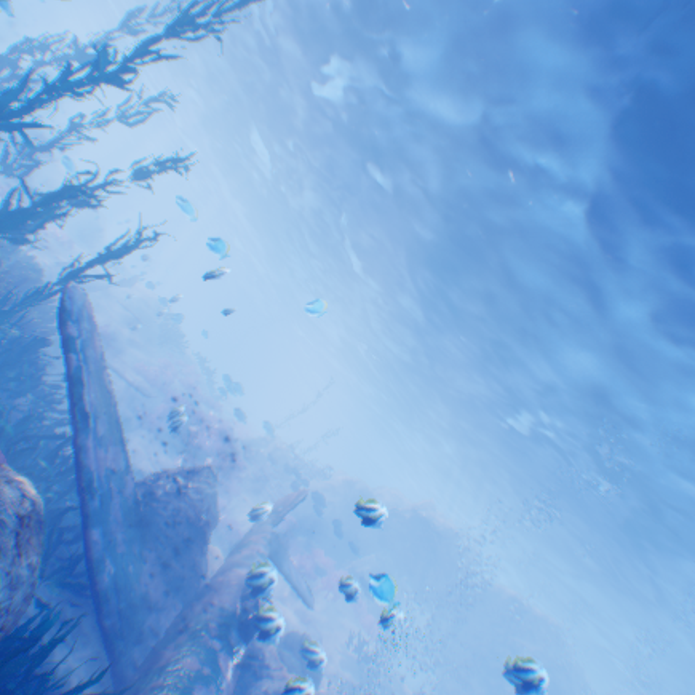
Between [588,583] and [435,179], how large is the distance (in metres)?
24.8

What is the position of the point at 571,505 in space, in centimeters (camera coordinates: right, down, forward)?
(1066, 743, 2393)

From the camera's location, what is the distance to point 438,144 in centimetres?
1532

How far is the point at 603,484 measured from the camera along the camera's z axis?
65.3ft

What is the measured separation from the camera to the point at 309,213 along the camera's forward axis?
3053 centimetres

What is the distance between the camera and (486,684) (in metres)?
27.5

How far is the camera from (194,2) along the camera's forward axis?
8871mm

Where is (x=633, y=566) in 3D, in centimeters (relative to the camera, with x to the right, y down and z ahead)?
(1264, 958, 2217)

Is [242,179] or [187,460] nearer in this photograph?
[187,460]

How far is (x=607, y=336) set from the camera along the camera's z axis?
1407cm

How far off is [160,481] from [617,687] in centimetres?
4121

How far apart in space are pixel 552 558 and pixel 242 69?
33.1 m

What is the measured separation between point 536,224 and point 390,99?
253 inches

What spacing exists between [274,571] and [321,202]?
2167 cm

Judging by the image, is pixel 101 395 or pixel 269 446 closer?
pixel 101 395

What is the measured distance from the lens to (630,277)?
1197 cm

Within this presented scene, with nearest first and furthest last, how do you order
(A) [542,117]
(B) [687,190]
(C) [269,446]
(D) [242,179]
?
(B) [687,190] → (A) [542,117] → (C) [269,446] → (D) [242,179]

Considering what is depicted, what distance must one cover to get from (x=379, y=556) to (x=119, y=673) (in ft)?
72.7

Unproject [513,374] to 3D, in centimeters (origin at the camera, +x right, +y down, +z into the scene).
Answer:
(689, 108, 2063)

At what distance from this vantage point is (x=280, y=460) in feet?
93.9

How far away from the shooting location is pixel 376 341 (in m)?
35.3

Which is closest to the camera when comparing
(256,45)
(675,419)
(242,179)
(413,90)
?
(675,419)

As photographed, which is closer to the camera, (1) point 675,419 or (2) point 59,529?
(2) point 59,529
